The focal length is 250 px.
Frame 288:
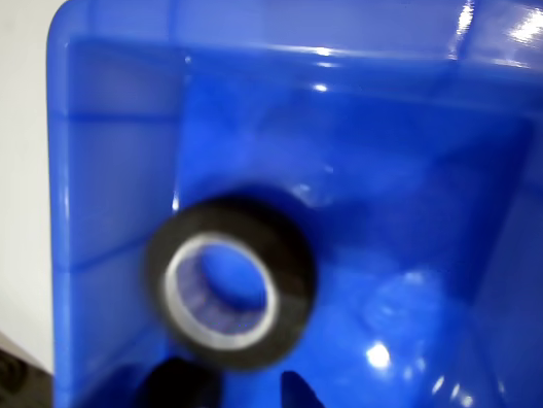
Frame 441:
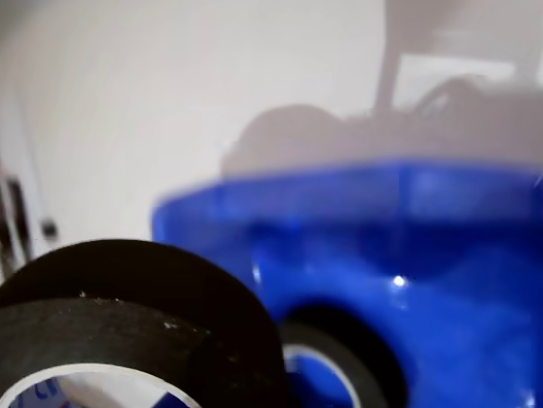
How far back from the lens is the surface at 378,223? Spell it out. fifteen centimetres
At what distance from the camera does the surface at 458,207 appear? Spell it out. thirteen centimetres
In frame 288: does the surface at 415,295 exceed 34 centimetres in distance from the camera no
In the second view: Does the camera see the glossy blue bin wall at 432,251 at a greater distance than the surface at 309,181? no
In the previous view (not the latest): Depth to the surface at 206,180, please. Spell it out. fifteen centimetres
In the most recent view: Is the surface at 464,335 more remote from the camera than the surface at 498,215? yes
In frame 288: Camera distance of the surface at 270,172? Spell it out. fourteen centimetres
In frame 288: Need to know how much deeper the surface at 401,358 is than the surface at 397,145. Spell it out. three centimetres
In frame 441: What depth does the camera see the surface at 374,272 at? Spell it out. sixteen centimetres
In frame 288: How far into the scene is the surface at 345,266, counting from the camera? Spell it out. fifteen centimetres
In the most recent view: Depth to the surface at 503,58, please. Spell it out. eleven centimetres
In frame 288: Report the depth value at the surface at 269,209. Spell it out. fourteen centimetres
